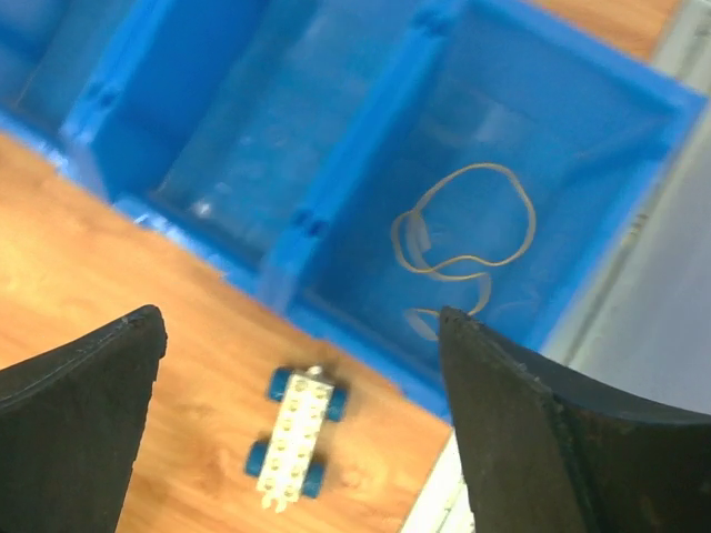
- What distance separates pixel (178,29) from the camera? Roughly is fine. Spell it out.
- two hundred ninety-eight millimetres
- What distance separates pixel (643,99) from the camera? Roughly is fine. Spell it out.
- two hundred eighty-five millimetres
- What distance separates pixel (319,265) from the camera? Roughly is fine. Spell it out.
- three hundred forty-four millimetres
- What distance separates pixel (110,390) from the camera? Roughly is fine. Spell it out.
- one hundred eight millimetres
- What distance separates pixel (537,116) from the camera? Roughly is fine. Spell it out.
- three hundred sixty-seven millimetres
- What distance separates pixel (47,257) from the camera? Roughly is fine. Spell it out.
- three hundred ninety-four millimetres
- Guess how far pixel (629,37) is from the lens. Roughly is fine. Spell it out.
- three hundred eighty-five millimetres
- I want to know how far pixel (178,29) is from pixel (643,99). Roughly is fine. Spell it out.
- two hundred eighty-five millimetres
